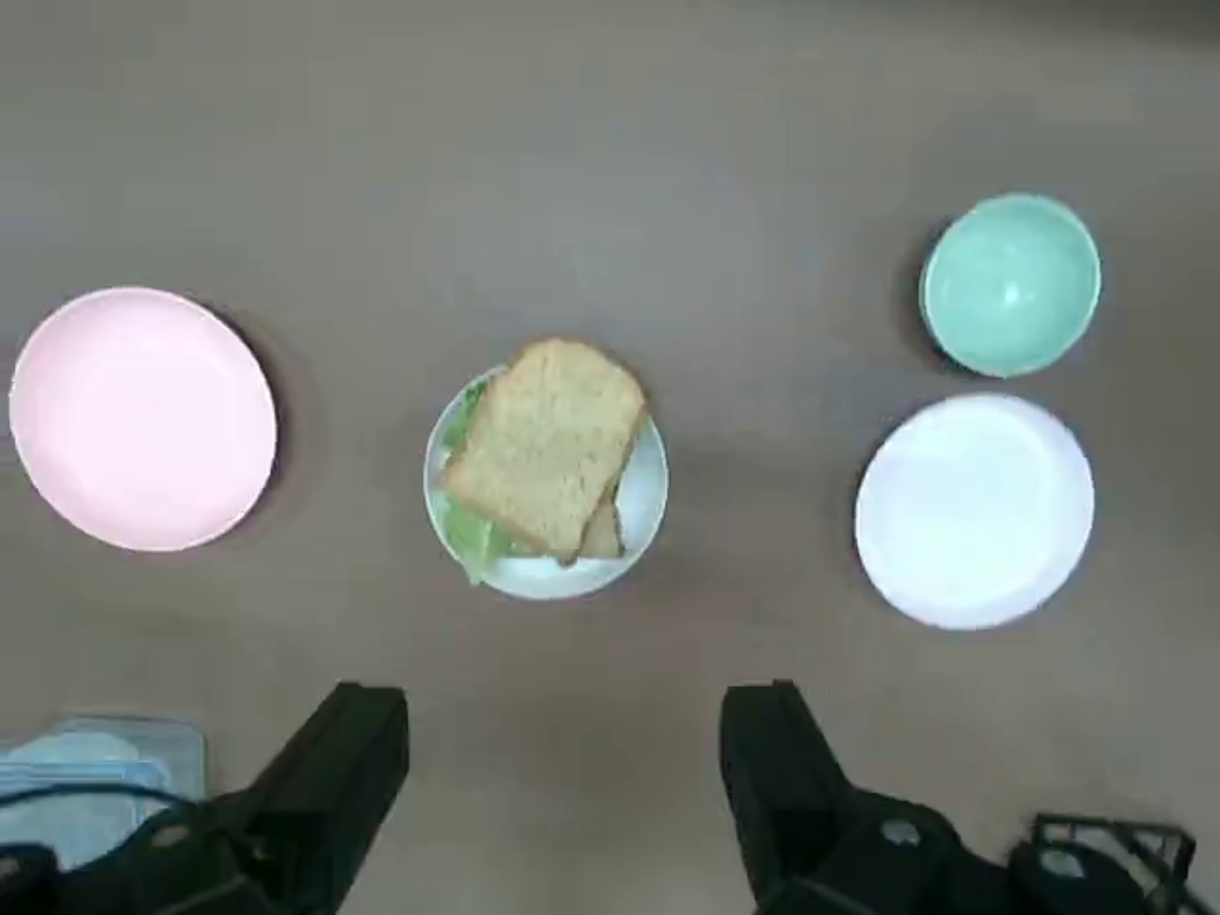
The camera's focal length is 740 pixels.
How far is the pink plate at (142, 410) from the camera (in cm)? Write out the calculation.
True span ≈ 19.8 cm
Opposite edges: (142, 288), (142, 549)
Apparent span = 549 - 288 = 261 px
Depth = focal length · true span / apparent span = 740 · 19.8 / 261 = 56.1 cm
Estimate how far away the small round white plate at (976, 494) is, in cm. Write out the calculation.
True span ≈ 18.1 cm
Opposite edges: (856, 511), (1093, 511)
Apparent span = 1093 - 856 = 237 px
Depth = focal length · true span / apparent span = 740 · 18.1 / 237 = 56.5 cm
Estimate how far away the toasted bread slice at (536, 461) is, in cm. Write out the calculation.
True span ≈ 13.8 cm
Opposite edges: (502, 526), (596, 350)
Apparent span = √((596 - 502)² + (526 - 350)²) = 200 px
Depth = focal length · true span / apparent span = 740 · 13.8 / 200 = 51.1 cm
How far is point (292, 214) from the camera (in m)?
0.549
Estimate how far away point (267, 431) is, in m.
0.557
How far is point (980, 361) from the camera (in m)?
0.537
